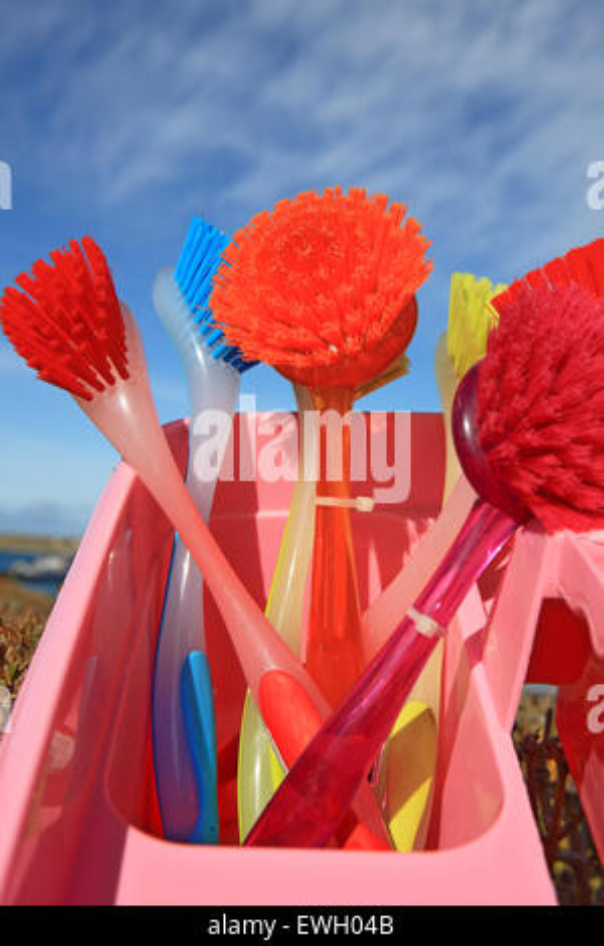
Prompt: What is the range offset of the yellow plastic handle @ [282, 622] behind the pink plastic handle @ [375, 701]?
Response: Estimated 0.073 metres.

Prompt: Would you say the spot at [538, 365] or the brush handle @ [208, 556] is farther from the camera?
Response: The brush handle @ [208, 556] is further.

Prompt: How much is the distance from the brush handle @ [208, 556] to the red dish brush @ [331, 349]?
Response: roughly 0.088 metres

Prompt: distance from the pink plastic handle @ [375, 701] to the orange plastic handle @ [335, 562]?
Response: roughly 0.080 metres

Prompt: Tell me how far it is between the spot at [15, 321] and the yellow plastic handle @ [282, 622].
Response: About 0.148 metres, straight-line.

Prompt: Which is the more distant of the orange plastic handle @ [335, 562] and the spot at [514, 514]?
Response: The orange plastic handle @ [335, 562] is the farther one.

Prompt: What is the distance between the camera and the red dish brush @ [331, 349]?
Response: Roughly 0.326 metres.

